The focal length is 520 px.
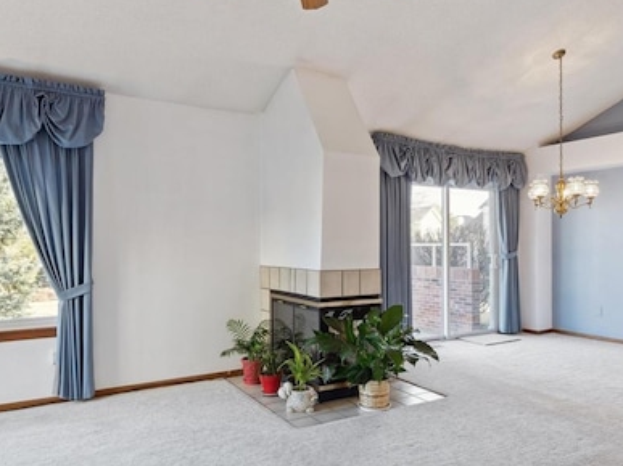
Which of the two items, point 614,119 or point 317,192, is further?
point 614,119

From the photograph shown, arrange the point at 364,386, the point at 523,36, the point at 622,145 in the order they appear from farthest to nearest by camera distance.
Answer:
the point at 622,145
the point at 523,36
the point at 364,386

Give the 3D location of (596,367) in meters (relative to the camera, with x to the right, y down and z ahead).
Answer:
(2.89, 1.36, 5.06)

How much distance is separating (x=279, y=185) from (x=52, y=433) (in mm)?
2638

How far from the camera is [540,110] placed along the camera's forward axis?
6189 mm

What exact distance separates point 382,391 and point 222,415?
122 cm

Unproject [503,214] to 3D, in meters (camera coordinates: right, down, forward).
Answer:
(2.63, -0.25, 6.95)

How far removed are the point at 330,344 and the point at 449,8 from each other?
9.42ft

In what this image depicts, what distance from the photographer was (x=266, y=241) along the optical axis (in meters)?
5.12

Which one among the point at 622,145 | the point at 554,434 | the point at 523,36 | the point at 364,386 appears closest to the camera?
the point at 554,434

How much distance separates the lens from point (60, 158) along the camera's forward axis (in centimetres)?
430

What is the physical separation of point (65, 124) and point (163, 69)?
886mm

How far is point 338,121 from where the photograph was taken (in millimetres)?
4469

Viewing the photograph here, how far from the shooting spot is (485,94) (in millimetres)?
5581

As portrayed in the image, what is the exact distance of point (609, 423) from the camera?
3499mm

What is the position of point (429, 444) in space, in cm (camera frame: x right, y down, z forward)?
(76, 136, 325)

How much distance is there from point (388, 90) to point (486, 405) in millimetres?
3074

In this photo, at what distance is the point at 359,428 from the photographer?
11.7 ft

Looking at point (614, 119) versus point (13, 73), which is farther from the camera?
point (614, 119)

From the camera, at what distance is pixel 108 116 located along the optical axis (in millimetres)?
4547

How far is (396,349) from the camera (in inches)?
153

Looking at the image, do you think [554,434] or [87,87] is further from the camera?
[87,87]

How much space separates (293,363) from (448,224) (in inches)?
134
